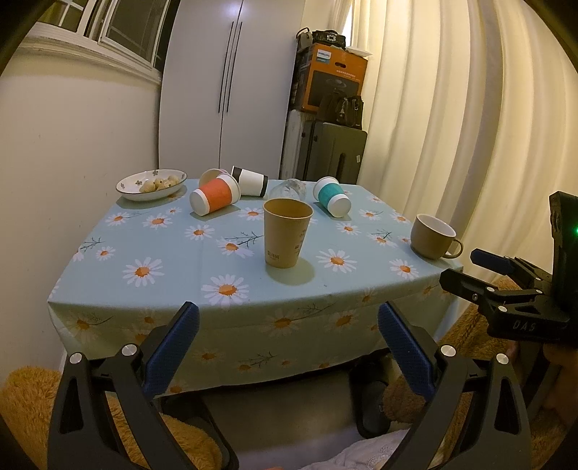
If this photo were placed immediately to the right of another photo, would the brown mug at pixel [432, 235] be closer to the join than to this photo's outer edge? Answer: no
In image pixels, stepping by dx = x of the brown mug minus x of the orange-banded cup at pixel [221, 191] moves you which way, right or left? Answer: right
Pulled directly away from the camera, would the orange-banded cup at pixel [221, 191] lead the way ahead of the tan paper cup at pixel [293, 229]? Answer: yes
